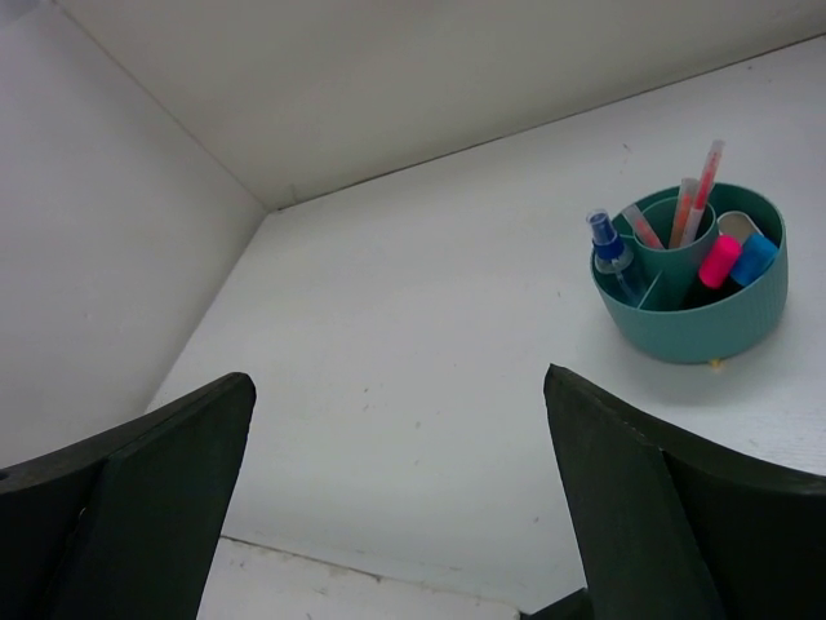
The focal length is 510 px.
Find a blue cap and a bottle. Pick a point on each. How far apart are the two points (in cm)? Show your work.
Blue cap: pixel (758, 255), depth ~ 36.6 cm
Bottle: pixel (614, 261), depth ~ 42.3 cm
Difference across the image ~ 8.2 cm
Depth difference = 42.3 - 36.6 = 5.7 cm
Total distance = sqrt(difference across the image**2 + depth difference**2) = sqrt(8.2**2 + 5.7**2) = 10.0 cm
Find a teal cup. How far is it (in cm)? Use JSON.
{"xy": [718, 330], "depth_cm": 39.6}
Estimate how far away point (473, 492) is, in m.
0.496
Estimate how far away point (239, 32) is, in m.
0.878
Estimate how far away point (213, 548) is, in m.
0.121
